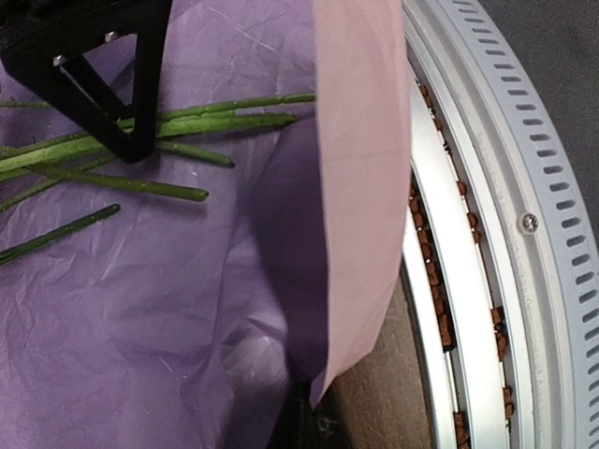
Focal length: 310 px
Of the two, the surface at [43, 312] and the surface at [78, 71], the one nearest the camera is the surface at [78, 71].
Of the surface at [135, 154] and the surface at [224, 132], the one farther from the camera is the surface at [224, 132].
From the look of it, the surface at [215, 303] is 0.141 metres from the camera.
The direct distance between the surface at [238, 36] and the surface at [82, 62] works out to 0.099 metres.
The estimated depth of the surface at [238, 36] from the camera is 0.175 metres.
distance from the surface at [43, 312] to the surface at [224, 132] is roughly 0.158 metres
